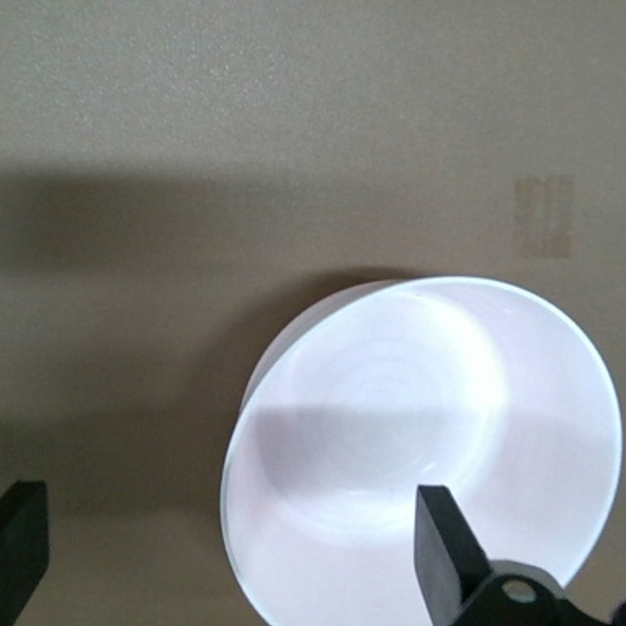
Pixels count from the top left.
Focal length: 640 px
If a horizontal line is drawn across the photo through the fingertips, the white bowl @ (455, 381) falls above it.
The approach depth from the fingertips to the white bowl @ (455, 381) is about 5.9 cm.
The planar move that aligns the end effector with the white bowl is 7.4 cm right and 1.4 cm up.
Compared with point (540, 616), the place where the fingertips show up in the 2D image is higher.
